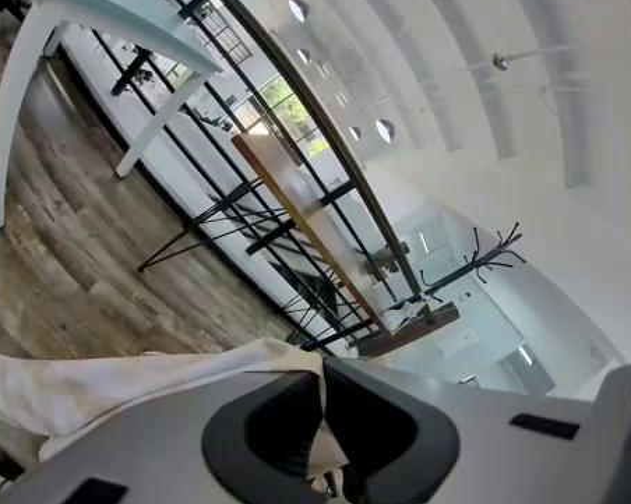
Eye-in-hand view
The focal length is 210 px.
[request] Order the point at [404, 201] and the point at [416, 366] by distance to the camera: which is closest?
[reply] point at [416, 366]
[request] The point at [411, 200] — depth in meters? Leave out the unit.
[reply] 3.91
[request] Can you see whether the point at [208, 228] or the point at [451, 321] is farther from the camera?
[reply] point at [451, 321]
